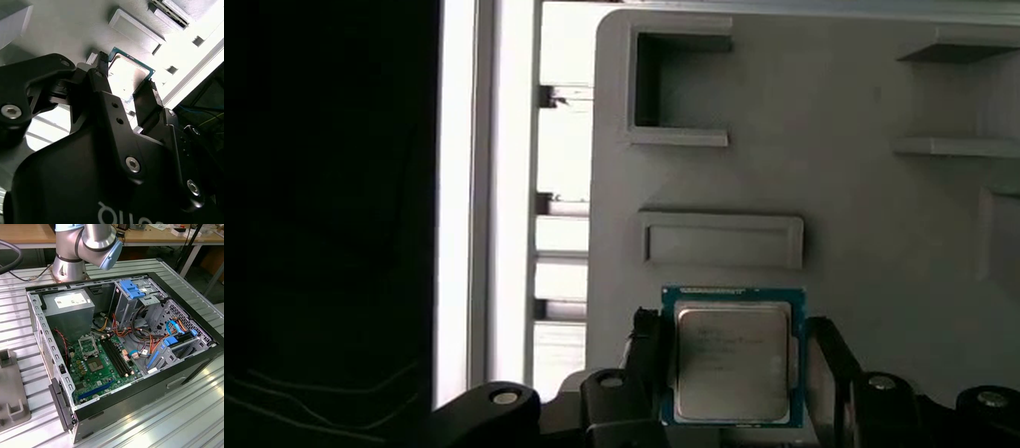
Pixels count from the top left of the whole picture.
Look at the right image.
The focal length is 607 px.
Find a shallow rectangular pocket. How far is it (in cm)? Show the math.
Pixel: (723, 238)
Endpoints: (644, 237), (803, 243)
Apparent size = √((803 - 644)² + (243 - 237)²) = 159 px
Actual size ≈ 5.4 cm
Depth = focal length · actual size / apparent size = 607 · 5.4 / 159 = 20.6 cm
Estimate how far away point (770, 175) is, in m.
0.217
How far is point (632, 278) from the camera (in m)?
0.217
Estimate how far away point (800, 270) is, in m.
0.218
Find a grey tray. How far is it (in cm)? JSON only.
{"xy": [910, 272], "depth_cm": 21.9}
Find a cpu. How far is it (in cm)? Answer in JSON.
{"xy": [735, 361], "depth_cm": 15.5}
